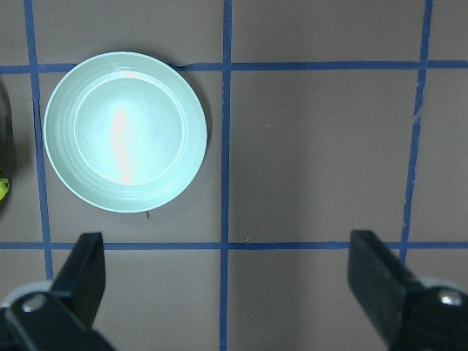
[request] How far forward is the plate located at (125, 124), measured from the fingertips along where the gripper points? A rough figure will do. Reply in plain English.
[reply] Only counting the approach direction, the plate located at (125, 124) is forward of the fingertip plane by 0.35 m.
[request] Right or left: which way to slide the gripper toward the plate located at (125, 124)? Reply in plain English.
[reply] For alignment with the plate located at (125, 124), the direction of travel is left.
